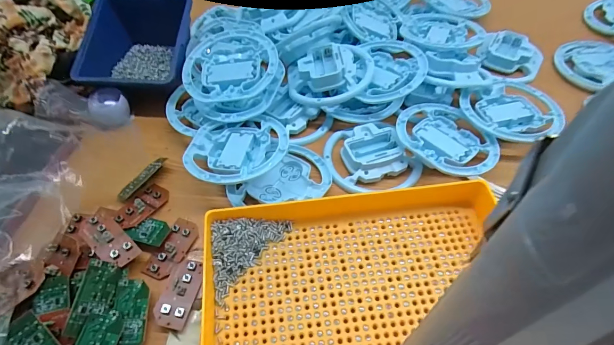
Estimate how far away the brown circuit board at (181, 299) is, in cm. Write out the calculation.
Edges: (195, 260), (163, 327)
Physical span ≈ 6.3 cm
Span in the image = √((195 − 163)² + (327 − 260)²) = 74 px
Focal length ≈ 340 px
Depth = focal length × physical span ÷ span in the image = 340 × 6.3 ÷ 74 = 28.9 cm
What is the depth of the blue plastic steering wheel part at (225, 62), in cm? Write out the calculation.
Edges: (183, 66), (278, 66)
Physical span ≈ 10.8 cm
Span in the image = 278 − 183 = 95 px
Depth = focal length × physical span ÷ span in the image = 340 × 10.8 ÷ 95 = 38.7 cm
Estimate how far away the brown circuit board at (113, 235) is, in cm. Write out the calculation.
Edges: (92, 215), (127, 264)
Physical span ≈ 5.5 cm
Span in the image = √((127 − 92)² + (264 − 215)²) = 60 px
Depth = focal length × physical span ÷ span in the image = 340 × 5.5 ÷ 60 = 31.2 cm
